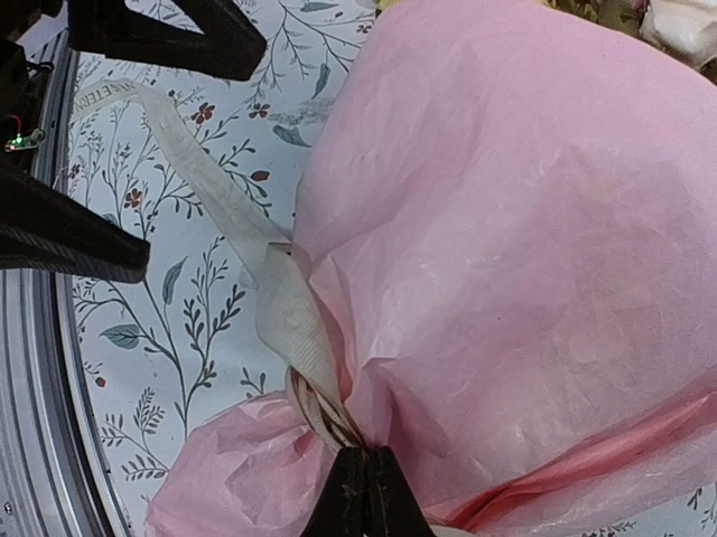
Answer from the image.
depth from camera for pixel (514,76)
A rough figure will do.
That's 0.09 m.
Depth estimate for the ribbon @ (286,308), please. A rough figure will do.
I'd estimate 0.10 m.
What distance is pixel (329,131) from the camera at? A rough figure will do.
Roughly 0.12 m from the viewpoint.
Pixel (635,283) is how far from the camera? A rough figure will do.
I'd say 0.07 m.
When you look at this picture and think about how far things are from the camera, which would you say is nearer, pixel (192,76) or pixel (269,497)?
Pixel (269,497) sits closer.
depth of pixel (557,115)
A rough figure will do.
Estimated at 0.08 m.
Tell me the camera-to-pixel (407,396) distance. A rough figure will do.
0.08 m.
